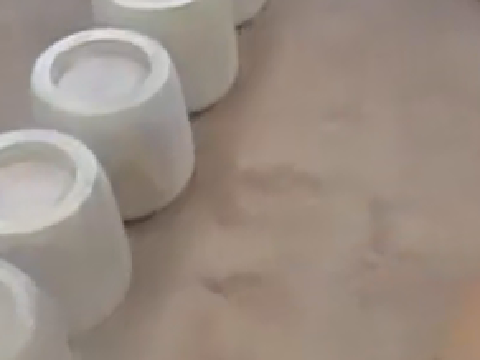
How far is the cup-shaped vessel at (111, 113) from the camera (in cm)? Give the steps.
Edges: (52, 44), (183, 192)
True size ≈ 18.1 cm
Size in pixels = sqrt((183 - 52)^2 + (192 - 44)^2) = 198 px
Focal length ≈ 1040 px
Distance = focal length * true size / size in pixels = 1040 * 18.1 / 198 = 95.1 cm
